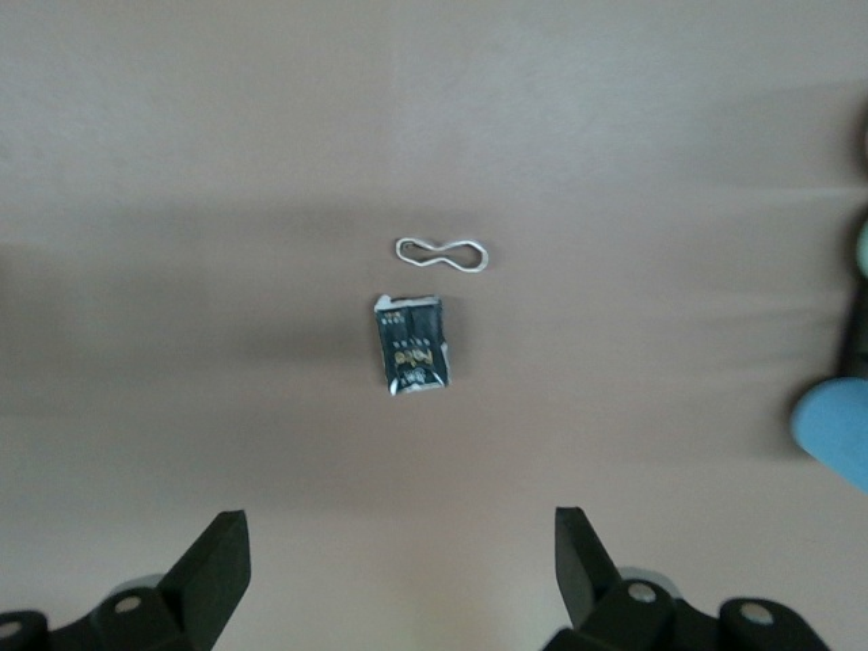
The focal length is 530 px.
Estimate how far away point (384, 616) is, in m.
0.53
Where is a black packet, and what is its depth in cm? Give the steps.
Position in the image: (408, 322)
Opposite edges: (407, 298), (418, 390)
Size in the image = √((418 − 407)² + (390 − 298)²) = 93 px
True size ≈ 7.6 cm
Distance = focal length × true size / size in the image = 530 × 7.6 / 93 = 43.3 cm
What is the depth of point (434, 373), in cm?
42.4
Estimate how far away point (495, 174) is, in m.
0.41
